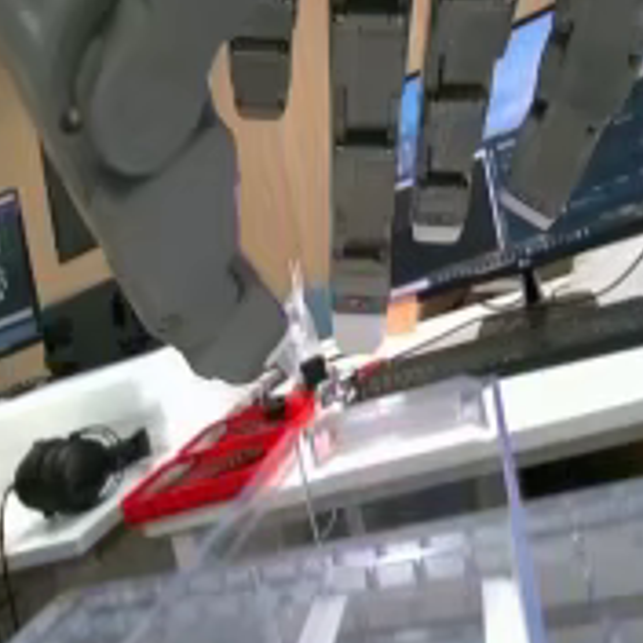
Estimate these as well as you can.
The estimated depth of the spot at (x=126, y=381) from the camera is 944 millimeters.
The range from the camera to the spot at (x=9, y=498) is 1034 millimeters.
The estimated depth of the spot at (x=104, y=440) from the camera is 963 millimeters.
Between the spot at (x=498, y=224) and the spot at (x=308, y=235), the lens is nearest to the spot at (x=498, y=224).
